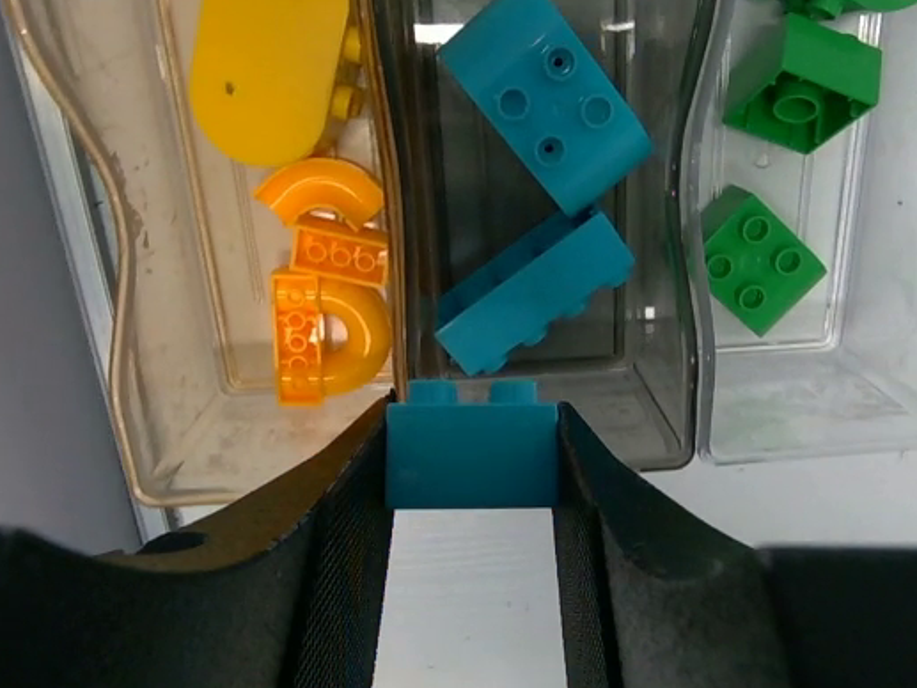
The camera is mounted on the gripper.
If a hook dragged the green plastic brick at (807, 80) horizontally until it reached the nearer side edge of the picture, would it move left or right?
Right

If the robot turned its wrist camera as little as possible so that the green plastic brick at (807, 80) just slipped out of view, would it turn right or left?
Left

